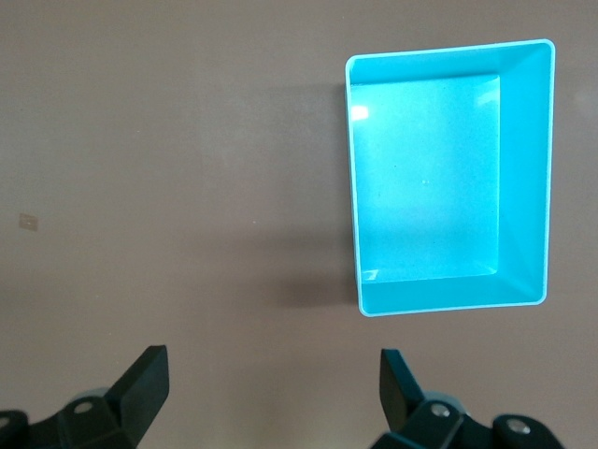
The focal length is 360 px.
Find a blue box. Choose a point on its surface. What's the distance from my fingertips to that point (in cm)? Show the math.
Where the fingertips would meet: at (277, 357), depth ≈ 16.4 cm
Blue box: at (523, 178), depth ≈ 47.9 cm
Forward = object depth - fingertip depth = 47.9 - 16.4 = 31.5 cm
Right of the fingertips ≈ 30.8 cm
Down from the fingertips ≈ -12.4 cm
Total distance = √(forward² + right² + down²) = √(31.5² + 30.8² + (-12.4)²) = 45.8 cm
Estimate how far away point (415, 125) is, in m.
0.525
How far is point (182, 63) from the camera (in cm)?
51.6
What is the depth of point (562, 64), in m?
0.507
